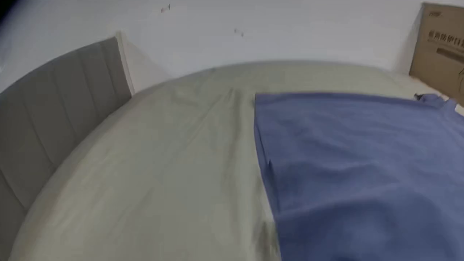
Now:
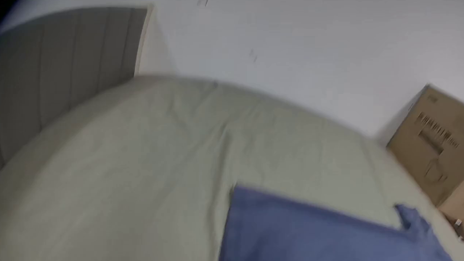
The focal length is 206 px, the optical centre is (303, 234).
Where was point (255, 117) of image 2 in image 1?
[262, 76]
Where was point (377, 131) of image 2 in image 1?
[394, 62]
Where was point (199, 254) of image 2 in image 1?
[225, 189]
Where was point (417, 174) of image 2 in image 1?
[451, 91]
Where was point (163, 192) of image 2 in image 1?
[178, 151]
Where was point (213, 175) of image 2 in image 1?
[230, 122]
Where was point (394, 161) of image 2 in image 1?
[422, 85]
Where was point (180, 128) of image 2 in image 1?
[187, 104]
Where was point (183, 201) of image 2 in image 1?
[201, 150]
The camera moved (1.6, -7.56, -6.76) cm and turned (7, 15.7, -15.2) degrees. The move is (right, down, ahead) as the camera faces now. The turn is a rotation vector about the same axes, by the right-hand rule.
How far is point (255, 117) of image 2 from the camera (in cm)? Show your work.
Match in image 1: (262, 76)
Lens distortion: too large to triangulate
Depth by eye ≈ 58.8 cm
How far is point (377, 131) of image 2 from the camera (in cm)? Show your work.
Match in image 1: (394, 62)
Lens distortion: too large to triangulate
Depth by eye ≈ 111.6 cm
